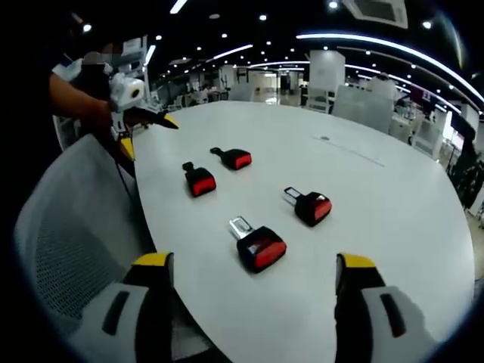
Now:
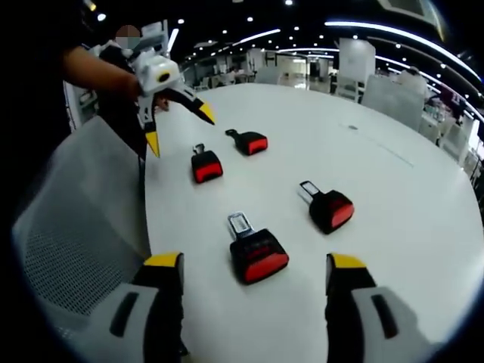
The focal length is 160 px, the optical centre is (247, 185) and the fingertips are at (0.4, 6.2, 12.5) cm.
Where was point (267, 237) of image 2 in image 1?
[267, 232]
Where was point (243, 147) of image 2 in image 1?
[230, 163]
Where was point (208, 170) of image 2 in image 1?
[203, 185]
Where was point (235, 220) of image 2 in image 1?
[236, 222]
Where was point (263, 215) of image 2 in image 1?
[256, 217]
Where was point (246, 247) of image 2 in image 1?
[250, 242]
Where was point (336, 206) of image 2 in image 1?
[317, 204]
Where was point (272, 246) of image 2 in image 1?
[273, 239]
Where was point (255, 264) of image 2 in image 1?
[261, 254]
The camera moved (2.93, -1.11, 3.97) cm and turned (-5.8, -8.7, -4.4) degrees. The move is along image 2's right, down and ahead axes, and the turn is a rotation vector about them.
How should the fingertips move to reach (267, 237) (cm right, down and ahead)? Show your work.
In image 1: (267, 232)
Lens distortion: small
Without the rotation = (267, 232) rotated by (5.8, 8.7, 4.4) degrees = (288, 218)
Shift in x = 288 − 267 = 21 px
Pixels from centre = 288 − 247 = 41 px
Depth = (focal length × move right − pixels from centre × move ahead) / shift = (160 × 2.93 − 41 × 3.97) / 21 = (468.8 − 162.77) / 21 = 306.03 / 21 = 14.6 cm
Right of the camera ≈ 1.9 cm
Down from the camera ≈ 5.0 cm
From the fingertips = (right, down, depth) − fingertips = (1.9, 5.0, 14.6) − (0.4, 6.2, 12.5) = (1.5, -1.2, 2.1) cm
Is that point where the fingertips would close? no
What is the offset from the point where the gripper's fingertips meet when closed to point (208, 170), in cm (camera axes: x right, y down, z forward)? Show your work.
In image 1: (203, 185)
Lens distortion: small
Without the rotation = (203, 185) rotated by (5.8, 8.7, 4.4) degrees = (229, 167)
Shift in x = 229 − 208 = 21 px
Pixels from centre = 229 − 247 = -18 px
Depth = (focal length × move right − pixels from centre × move ahead) / shift = (160 × 2.93 − (-18) × 3.97) / 21 = (468.8 − (-71.46)) / 21 = 540.26 / 21 = 25.7 cm
Right of the camera ≈ -6.5 cm
Down from the camera ≈ -2.5 cm
From the fingertips = (right, down, depth) − fingertips = (-6.5, -2.5, 25.7) − (0.4, 6.2, 12.5) = (-6.9, -8.7, 13.2) cm
Is that point where the fingertips would close? no
